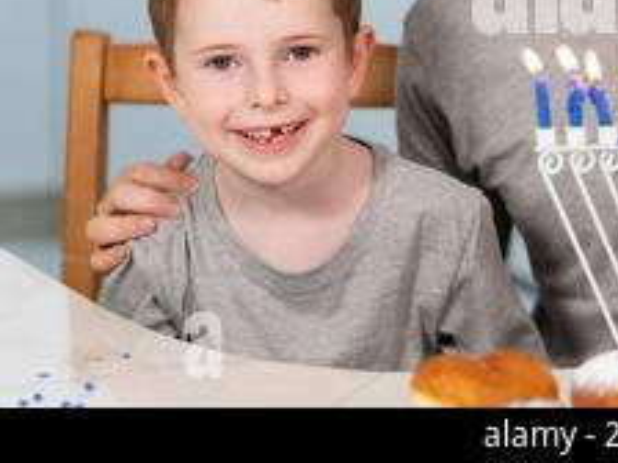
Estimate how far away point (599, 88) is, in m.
2.788
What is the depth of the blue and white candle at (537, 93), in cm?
268.5
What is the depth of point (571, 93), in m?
2.852
